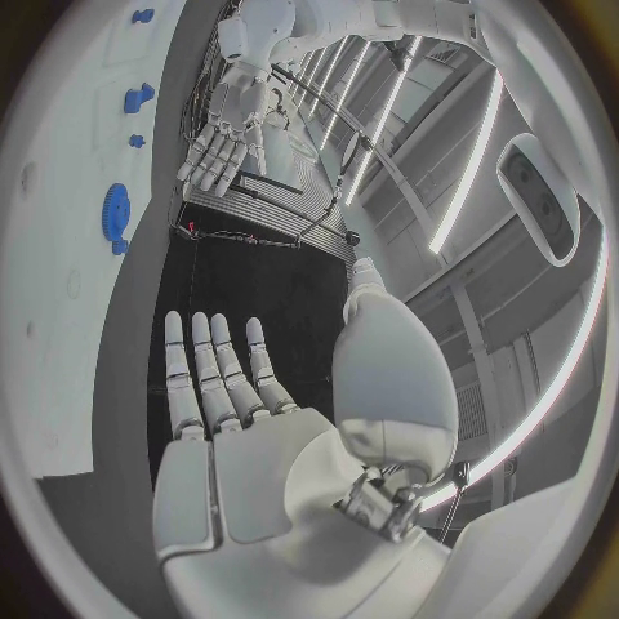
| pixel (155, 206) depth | 0.294 m |
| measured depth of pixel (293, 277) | 1.198 m |
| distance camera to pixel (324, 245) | 1.634 m |
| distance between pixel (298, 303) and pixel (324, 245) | 0.690 m |
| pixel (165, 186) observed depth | 0.331 m |
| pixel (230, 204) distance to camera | 0.979 m |
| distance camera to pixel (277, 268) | 1.140 m |
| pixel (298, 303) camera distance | 1.177 m |
